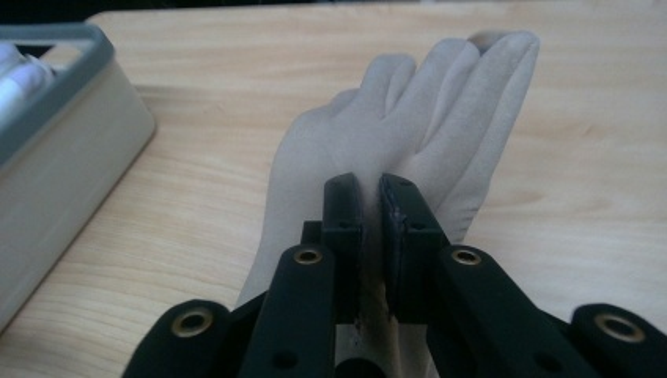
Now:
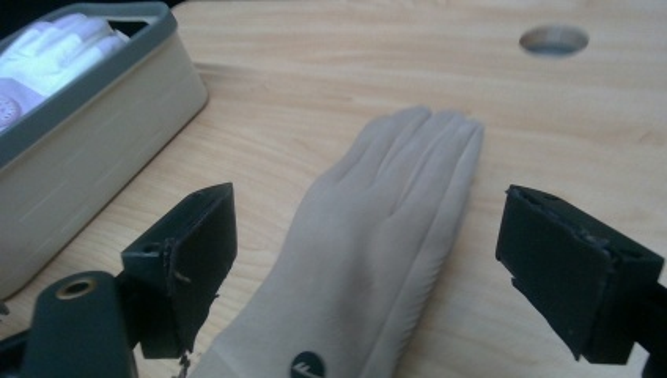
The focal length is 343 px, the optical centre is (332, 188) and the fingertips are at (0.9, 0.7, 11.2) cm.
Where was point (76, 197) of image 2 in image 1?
[18, 263]
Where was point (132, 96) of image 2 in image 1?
[73, 137]
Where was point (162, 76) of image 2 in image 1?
[104, 109]
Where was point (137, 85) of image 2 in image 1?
[77, 124]
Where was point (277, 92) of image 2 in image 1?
[234, 112]
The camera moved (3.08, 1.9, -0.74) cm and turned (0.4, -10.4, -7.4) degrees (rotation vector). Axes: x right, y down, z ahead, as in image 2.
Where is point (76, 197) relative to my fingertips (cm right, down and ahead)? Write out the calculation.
Match in image 1: (18, 263)
Lens distortion: small
Corrected for the turn = (18, 263) rotated by (-0.4, 10.4, 7.4) degrees = (111, 223)
Parallax in x = 111 - 76 = 35 px
Pixels from centre = 111 - 332 = -221 px
Depth = (focal length * move right - pixels from centre * move ahead) / parallax = (343 * 3.08 - (-221) * (-0.74)) / 35 = (1056.44 - 163.54) / 35 = 892.9 / 35 = 25.5 cm
Right of the camera: about -19.3 cm
Down from the camera: about 0.7 cm
From the fingertips = (right, down, depth) - fingertips = (-19.3, 0.7, 25.5) - (0.9, 0.7, 11.2) = (-20.2, 0.0, 14.3) cm
If I closed now, would that point be between the fingertips? no
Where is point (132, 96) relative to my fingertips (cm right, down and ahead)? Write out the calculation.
Match in image 1: (73, 137)
Lens distortion: small
Corrected for the turn = (73, 137) rotated by (-0.4, 10.4, 7.4) degrees = (167, 119)
Parallax in x = 167 - 132 = 35 px
Pixels from centre = 167 - 332 = -165 px
Depth = (focal length * move right - pixels from centre * move ahead) / parallax = (343 * 3.08 - (-165) * (-0.74)) / 35 = (1056.44 - 122.1) / 35 = 934.34 / 35 = 26.7 cm
Right of the camera: about -15.7 cm
Down from the camera: about -7.2 cm
From the fingertips = (right, down, depth) - fingertips = (-15.7, -7.2, 26.7) - (0.9, 0.7, 11.2) = (-16.6, -7.9, 15.5) cm
If I closed now, would that point be between the fingertips? no
